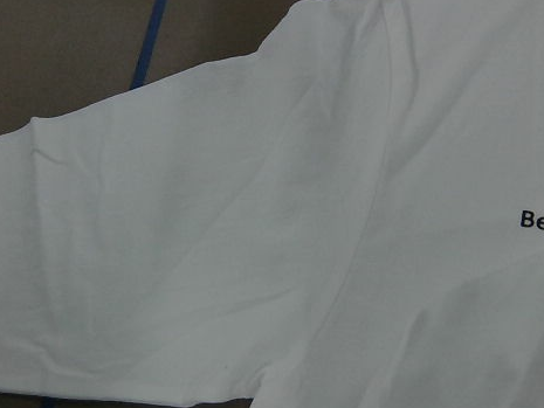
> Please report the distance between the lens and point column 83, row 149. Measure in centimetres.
About 37.6 centimetres.
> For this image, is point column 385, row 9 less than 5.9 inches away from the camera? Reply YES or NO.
NO.
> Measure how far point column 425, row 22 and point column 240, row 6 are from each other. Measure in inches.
About 5.0 inches.
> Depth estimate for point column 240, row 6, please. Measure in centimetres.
About 36.9 centimetres.
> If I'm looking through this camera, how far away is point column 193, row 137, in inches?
About 13.7 inches.
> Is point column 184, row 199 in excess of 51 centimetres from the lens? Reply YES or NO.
NO.
